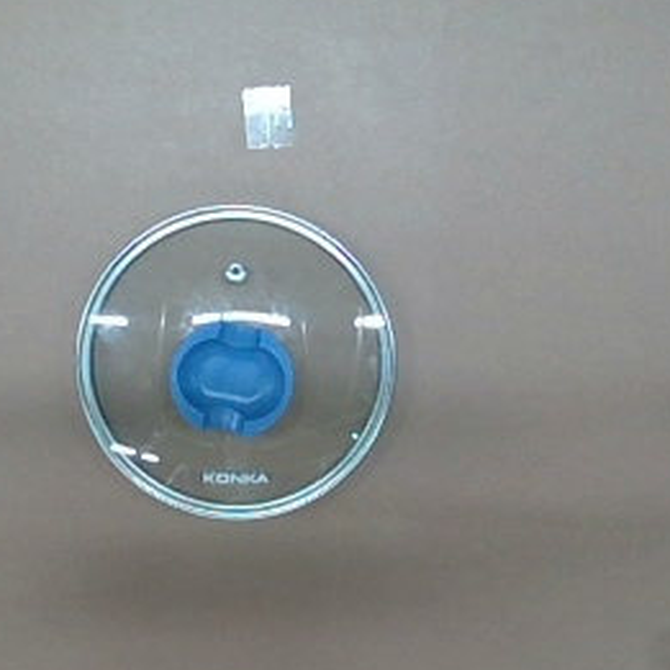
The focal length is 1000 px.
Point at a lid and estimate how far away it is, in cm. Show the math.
Position in the image: (234, 360)
Edges: (80, 361), (394, 361)
Size in pixels = 394 − 80 = 314 px
Physical size ≈ 16.6 cm
Distance from the camera = focal length × physical size ÷ size in pixels = 1000 × 16.6 ÷ 314 = 52.9 cm
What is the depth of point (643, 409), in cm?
54.3
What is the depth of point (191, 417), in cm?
49.2
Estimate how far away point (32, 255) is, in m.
0.521
